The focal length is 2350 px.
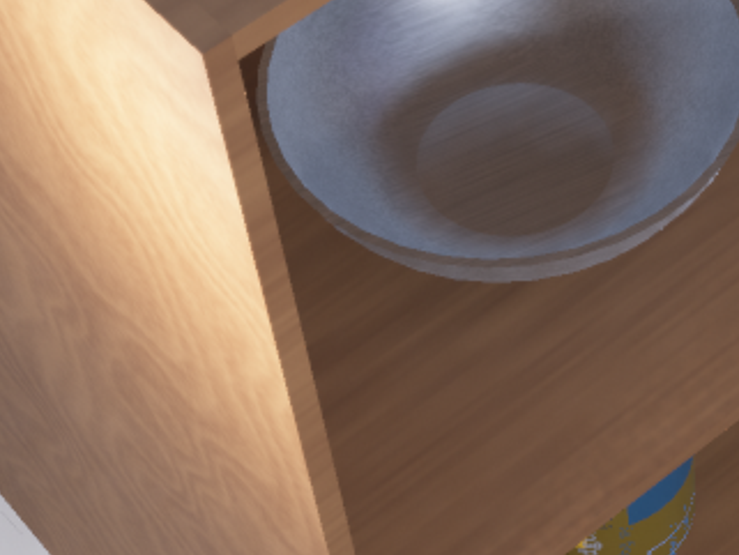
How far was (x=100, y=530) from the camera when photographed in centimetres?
81.2

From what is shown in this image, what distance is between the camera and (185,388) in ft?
1.903

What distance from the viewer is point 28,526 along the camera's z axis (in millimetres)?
953

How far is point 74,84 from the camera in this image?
19.74 inches

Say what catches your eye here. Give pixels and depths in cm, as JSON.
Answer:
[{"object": "bowl", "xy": [514, 90], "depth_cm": 72.7}]
